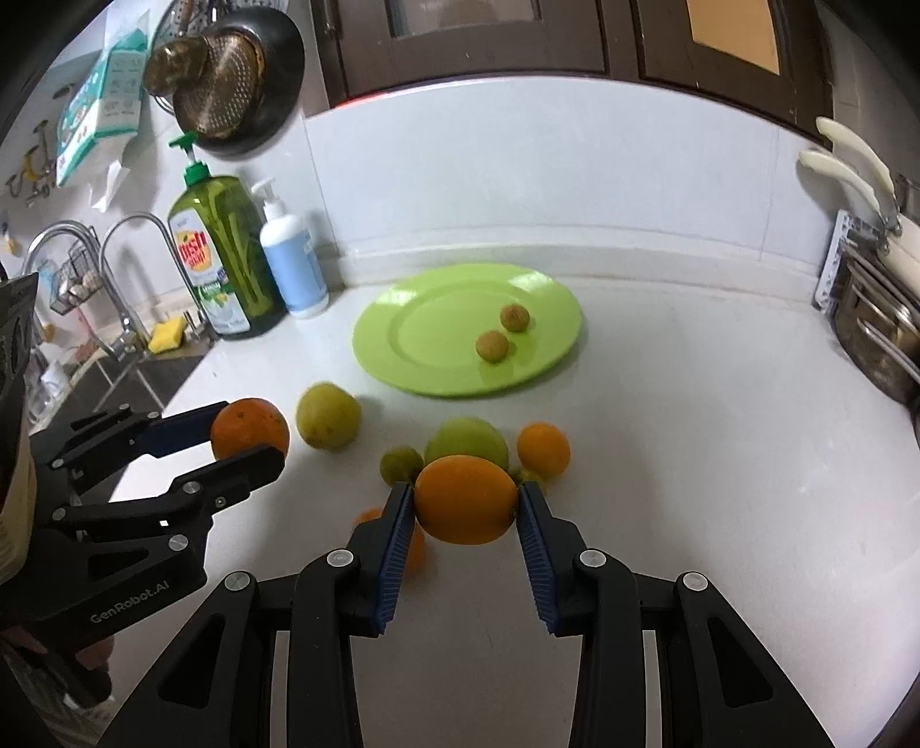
**Suppose a detector swapped the horizontal pixel positions of the green dish-soap bottle located at (215,221) and the green fruit located at (474,437), with x growing rightward. Would the x-value it gives the green fruit located at (474,437) be too large or too small? Answer in JSON.**
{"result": "too small"}

**Should I tell a person facing the camera to turn to their right from the green dish-soap bottle located at (215,221) to find the smaller orange located at (544,450)? Answer in JSON.**
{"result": "no"}

**To crop the green dish-soap bottle located at (215,221) out of the photo while keeping the smaller orange located at (544,450), which edge should you trim from: top or bottom? Answer in JSON.**
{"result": "top"}

**In OpenGL-style texture coordinates with v = 0 at the bottom of the image, which has the greater v, the green dish-soap bottle located at (215,221) or the smaller orange located at (544,450)? Answer in JSON.**
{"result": "the green dish-soap bottle"}

